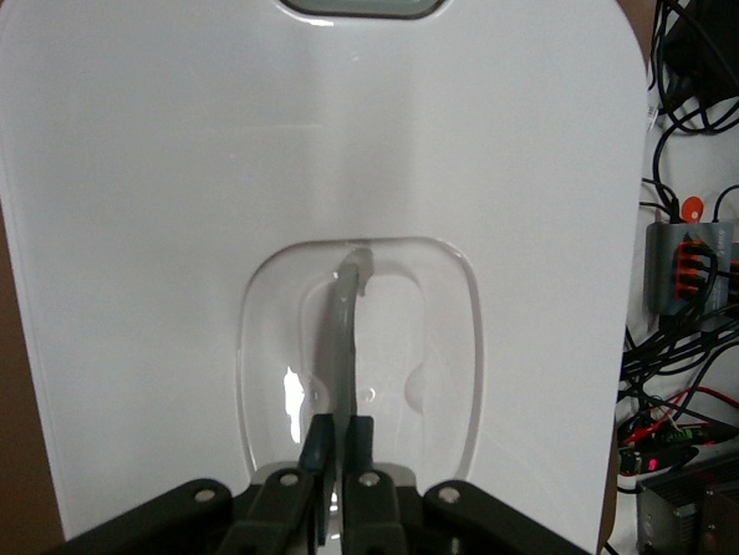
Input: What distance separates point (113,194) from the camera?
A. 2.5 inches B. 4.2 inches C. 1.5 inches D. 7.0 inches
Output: D. 7.0 inches
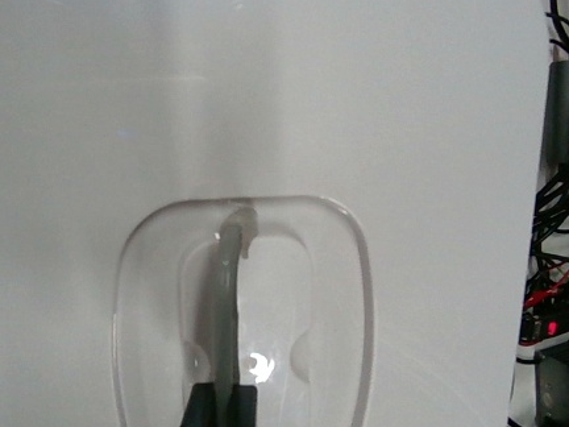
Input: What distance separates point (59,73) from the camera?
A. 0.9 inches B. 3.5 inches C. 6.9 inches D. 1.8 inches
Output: C. 6.9 inches
